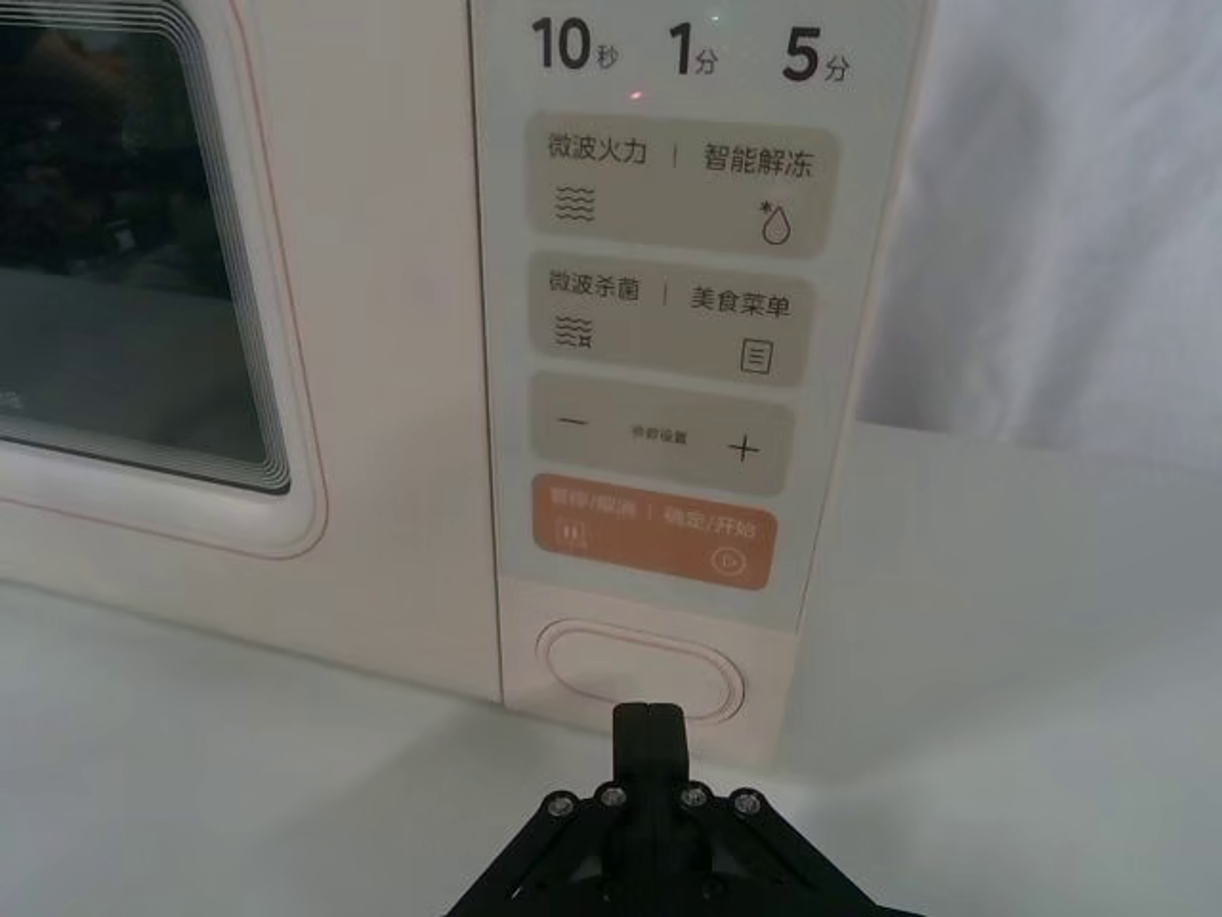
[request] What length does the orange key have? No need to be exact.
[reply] 0.06 m
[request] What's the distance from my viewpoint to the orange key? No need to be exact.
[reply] 0.18 m
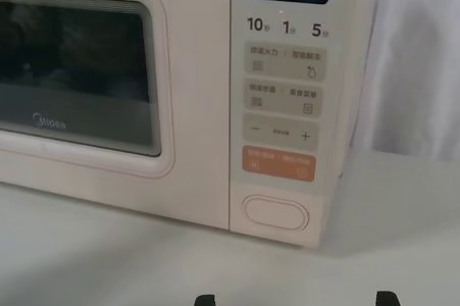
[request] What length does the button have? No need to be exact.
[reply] 0.06 m
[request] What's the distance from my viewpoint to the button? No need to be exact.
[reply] 0.34 m
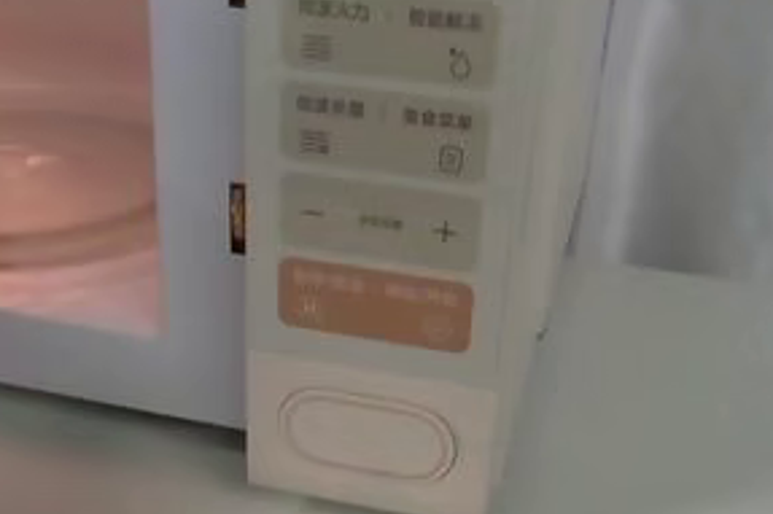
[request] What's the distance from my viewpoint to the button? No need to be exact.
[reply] 0.33 m
